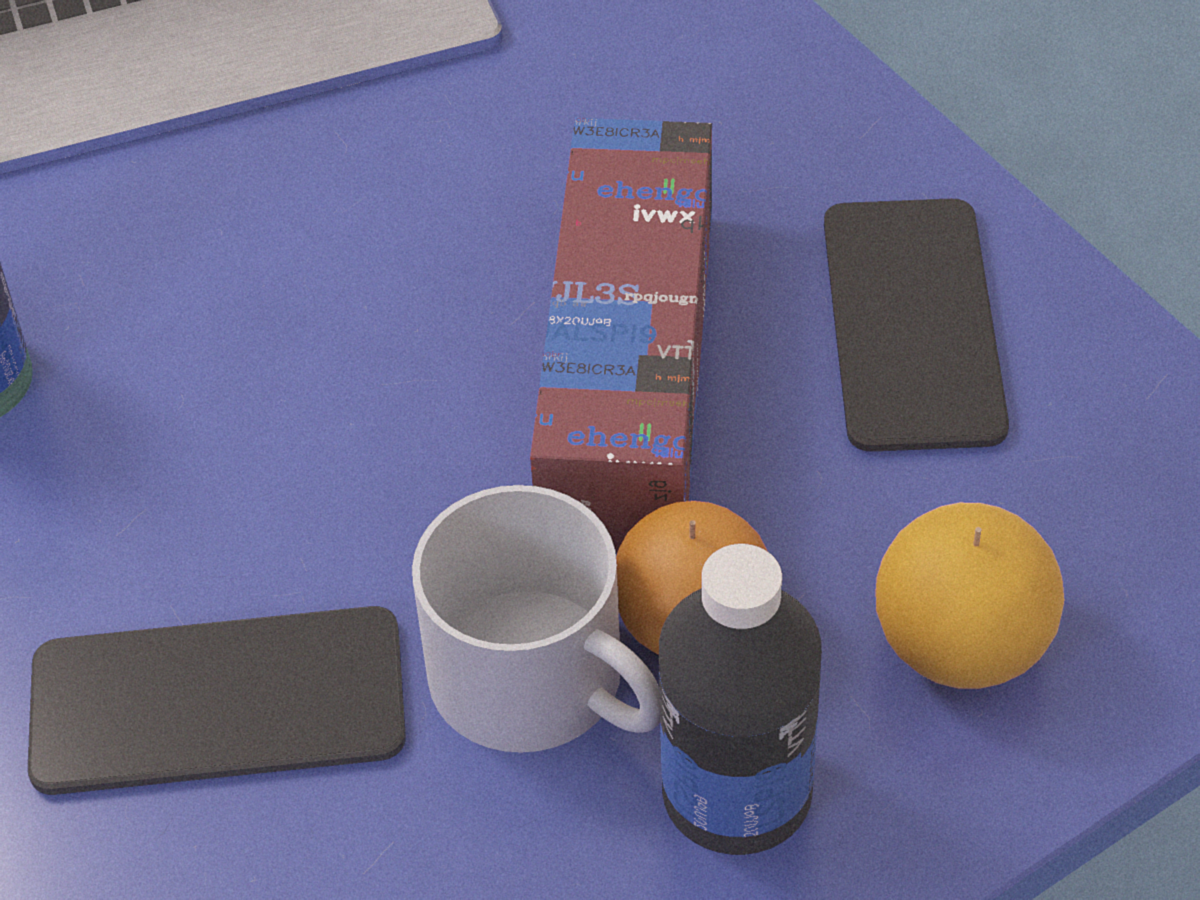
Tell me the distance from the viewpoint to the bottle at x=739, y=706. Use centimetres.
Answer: 98.7 cm
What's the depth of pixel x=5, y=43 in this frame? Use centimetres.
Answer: 137.9 cm
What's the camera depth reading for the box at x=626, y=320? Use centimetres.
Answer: 116.8 cm
